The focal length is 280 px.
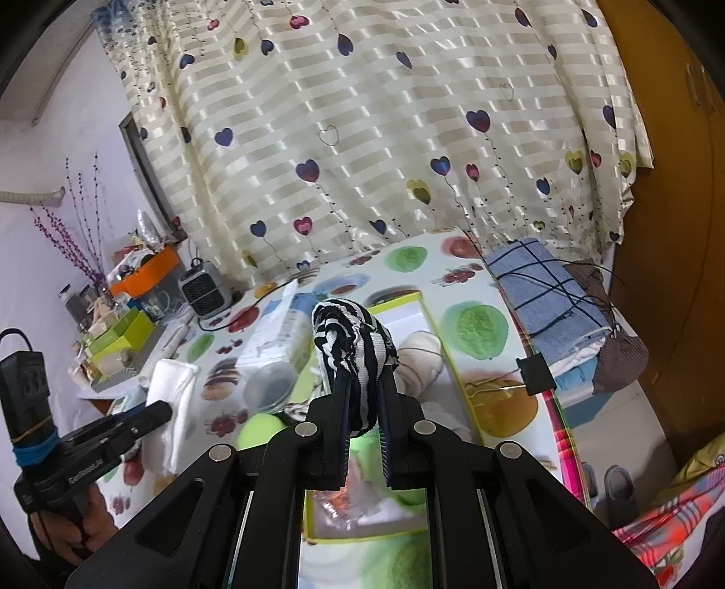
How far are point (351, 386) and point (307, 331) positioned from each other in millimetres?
272

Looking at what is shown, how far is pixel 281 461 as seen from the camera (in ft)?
0.204

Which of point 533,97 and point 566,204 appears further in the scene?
point 566,204

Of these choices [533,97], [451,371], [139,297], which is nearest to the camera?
[451,371]

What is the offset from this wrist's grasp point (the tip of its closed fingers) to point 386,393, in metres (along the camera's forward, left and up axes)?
(-0.034, -0.008, 0.005)

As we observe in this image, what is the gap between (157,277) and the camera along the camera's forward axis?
0.730 meters

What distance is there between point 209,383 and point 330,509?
337mm

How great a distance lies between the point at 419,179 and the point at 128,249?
0.974 meters

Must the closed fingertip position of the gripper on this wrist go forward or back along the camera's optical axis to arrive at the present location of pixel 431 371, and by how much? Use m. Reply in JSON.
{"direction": "forward", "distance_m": 0.125}

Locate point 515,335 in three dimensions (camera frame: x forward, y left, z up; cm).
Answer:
(29.0, -18.1, -3.7)

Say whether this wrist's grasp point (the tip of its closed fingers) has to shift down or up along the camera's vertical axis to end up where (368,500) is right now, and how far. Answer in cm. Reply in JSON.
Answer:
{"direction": "down", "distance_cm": 11.4}

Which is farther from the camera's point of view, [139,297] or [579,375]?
[139,297]

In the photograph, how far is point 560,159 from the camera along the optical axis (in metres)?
0.534

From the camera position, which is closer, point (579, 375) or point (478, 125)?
point (579, 375)

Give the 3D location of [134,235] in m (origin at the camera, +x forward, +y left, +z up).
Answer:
(0.736, 0.815, 0.245)

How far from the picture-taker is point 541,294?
54.7cm

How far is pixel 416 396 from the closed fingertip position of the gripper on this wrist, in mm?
127

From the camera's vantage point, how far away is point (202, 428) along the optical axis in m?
0.339

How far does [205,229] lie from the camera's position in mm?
671

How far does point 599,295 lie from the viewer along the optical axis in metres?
0.493

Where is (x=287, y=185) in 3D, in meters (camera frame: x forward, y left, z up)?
(0.669, 0.194, 0.312)

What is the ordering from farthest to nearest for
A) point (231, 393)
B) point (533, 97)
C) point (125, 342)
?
point (125, 342) → point (533, 97) → point (231, 393)

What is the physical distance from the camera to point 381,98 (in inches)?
20.03

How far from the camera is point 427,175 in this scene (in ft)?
2.007

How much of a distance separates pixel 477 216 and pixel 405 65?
1.368ft

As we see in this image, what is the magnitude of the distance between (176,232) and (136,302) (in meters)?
0.284

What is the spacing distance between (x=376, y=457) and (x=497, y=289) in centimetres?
29.2
